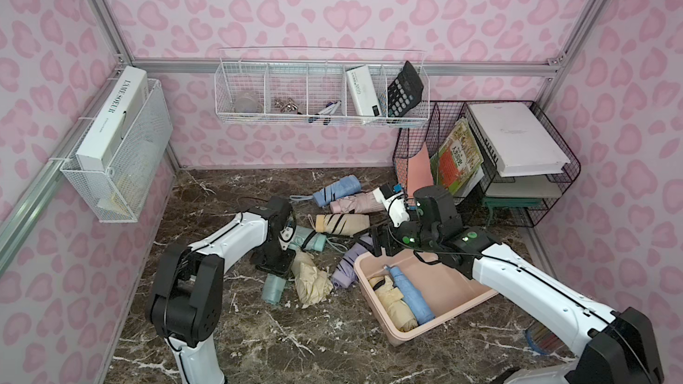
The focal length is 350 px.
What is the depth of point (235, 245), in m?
0.573
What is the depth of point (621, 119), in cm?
81.5
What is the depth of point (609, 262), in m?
0.850
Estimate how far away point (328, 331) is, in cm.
86.8
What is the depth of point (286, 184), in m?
1.187
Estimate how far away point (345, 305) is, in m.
0.908
